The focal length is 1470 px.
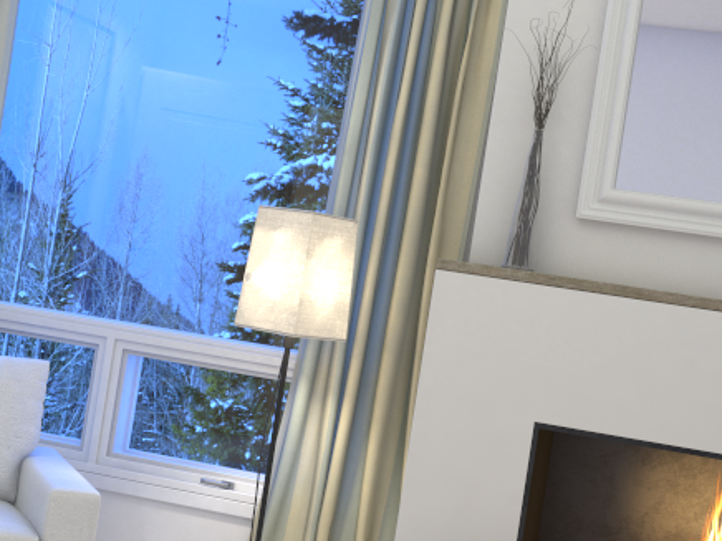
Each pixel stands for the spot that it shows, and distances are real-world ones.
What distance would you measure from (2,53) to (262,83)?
790mm

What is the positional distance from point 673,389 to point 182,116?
5.63ft

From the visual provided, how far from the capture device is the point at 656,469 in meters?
3.87

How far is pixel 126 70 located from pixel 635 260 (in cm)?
170

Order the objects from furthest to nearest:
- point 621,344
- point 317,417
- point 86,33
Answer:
point 86,33 → point 317,417 → point 621,344

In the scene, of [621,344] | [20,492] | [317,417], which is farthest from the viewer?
[317,417]

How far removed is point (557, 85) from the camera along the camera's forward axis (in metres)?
3.56

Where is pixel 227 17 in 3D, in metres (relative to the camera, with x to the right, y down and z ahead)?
(-0.39, -0.75, 4.32)

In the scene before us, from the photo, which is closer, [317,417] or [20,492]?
[20,492]

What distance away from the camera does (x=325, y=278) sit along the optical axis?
3.74 meters

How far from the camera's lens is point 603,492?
3.90m

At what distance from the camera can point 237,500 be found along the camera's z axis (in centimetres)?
415

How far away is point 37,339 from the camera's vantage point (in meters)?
4.35

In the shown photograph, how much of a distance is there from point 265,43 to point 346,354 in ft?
3.14

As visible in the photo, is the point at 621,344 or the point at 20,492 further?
the point at 20,492

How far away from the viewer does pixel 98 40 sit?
14.5 feet

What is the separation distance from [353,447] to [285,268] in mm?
612

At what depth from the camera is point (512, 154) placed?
364 cm

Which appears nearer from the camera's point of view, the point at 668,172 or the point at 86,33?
the point at 668,172

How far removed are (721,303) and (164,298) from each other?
5.53 ft

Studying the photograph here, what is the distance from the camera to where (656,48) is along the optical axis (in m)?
3.56

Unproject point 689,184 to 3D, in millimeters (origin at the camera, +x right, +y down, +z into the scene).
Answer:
(790, -207, 3526)

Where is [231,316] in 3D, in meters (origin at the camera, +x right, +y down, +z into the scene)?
(-0.38, 0.13, 4.28)
